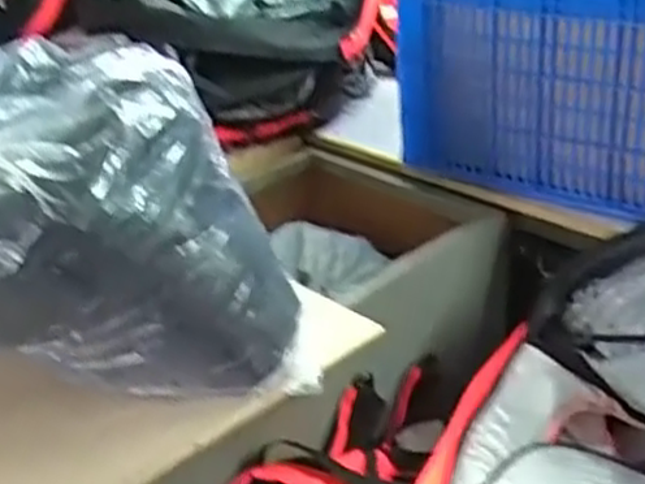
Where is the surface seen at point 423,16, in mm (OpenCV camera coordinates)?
(139, -312, 1221)

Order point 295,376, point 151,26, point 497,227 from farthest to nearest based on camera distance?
point 151,26
point 497,227
point 295,376

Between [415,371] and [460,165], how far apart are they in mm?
306

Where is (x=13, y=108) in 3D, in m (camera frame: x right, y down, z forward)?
(-0.319, -0.138, 0.925)

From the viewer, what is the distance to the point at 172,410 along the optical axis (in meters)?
0.911

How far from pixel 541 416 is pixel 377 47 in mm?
845

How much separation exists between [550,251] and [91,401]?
841mm

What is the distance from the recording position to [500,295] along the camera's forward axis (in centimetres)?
125.8

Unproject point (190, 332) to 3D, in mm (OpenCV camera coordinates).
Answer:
(-130, 89, 878)

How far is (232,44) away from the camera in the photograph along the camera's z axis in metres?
1.353

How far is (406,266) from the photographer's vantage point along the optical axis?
3.868ft

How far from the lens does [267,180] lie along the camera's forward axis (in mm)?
1469

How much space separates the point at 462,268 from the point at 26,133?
0.607m

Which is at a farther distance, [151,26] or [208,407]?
[151,26]

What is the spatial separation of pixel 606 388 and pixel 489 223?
29.3cm

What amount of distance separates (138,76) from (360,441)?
1.733ft

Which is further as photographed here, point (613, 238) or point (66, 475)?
point (613, 238)

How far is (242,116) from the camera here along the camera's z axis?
4.635 ft

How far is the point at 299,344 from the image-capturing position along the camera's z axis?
97.3cm

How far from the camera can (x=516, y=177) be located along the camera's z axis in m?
1.238

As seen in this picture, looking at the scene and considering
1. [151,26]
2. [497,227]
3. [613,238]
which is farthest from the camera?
[151,26]

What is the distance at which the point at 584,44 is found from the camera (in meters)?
1.145

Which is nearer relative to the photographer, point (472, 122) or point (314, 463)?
point (314, 463)
